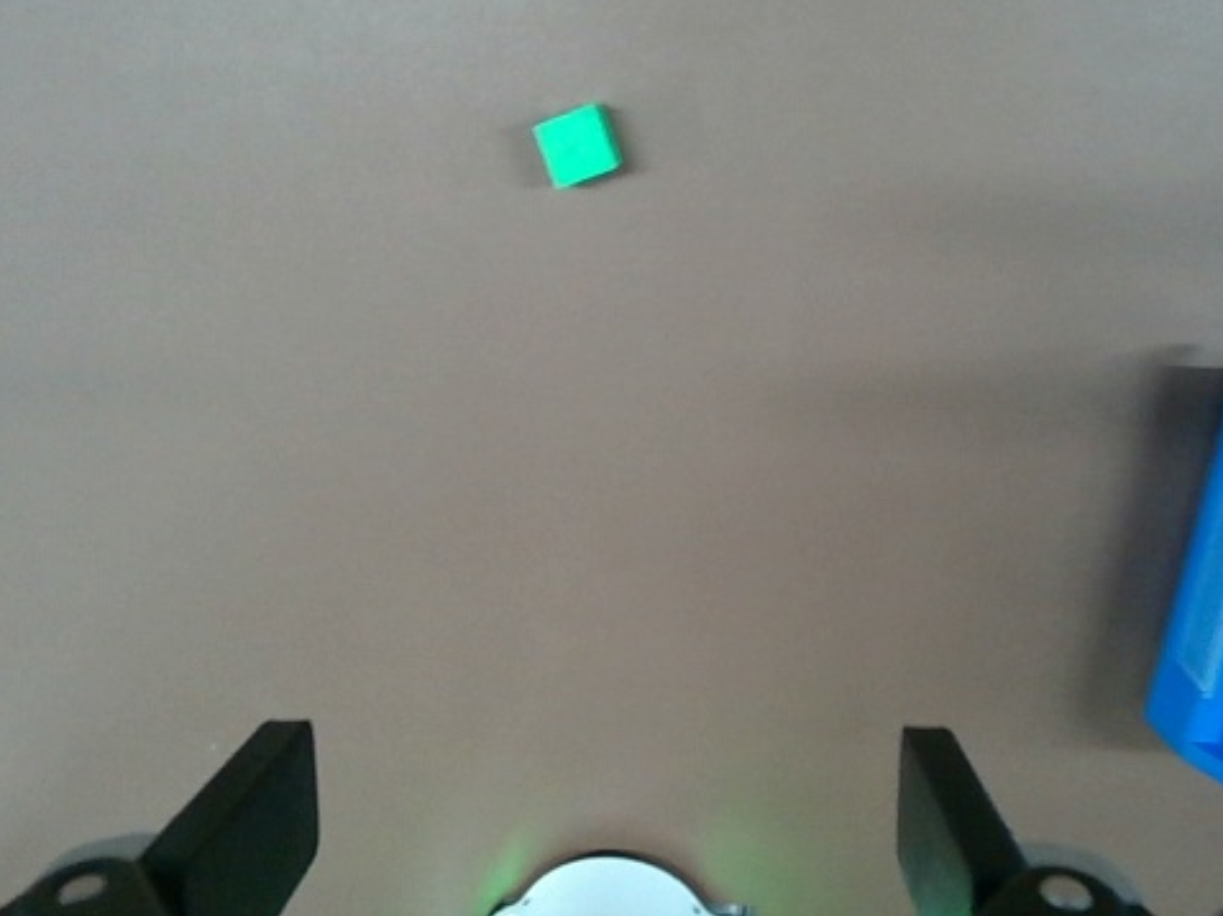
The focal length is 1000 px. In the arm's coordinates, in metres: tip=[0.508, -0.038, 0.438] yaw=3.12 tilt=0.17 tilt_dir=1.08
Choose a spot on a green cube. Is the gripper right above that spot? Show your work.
Green cube: pixel (576, 142)
Spot straight below the gripper: (712, 346)
Offset right in the picture ≈ -0.071 m
Offset up in the picture ≈ 0.116 m
Picture right, in the arm's axes = (cos(yaw), sin(yaw)) = (cos(3.12), sin(3.12)) = (-1.000, 0.022)
Picture up, in the arm's axes = (-sin(yaw), cos(yaw)) = (-0.022, -1.000)
Move = offset right × picture right + offset up × picture up = -0.071 × (-1.000, 0.022) + 0.116 × (-0.022, -1.000) = (0.068, -0.118) m
New position = tip + move = (0.508, -0.038) + (0.068, -0.118) = (0.576, -0.156) m
Distance to move = √(0.068² + (-0.118)²) = 0.136 m
Lined up (within 0.02 m)? 0.136 ≥ 0.02, so no
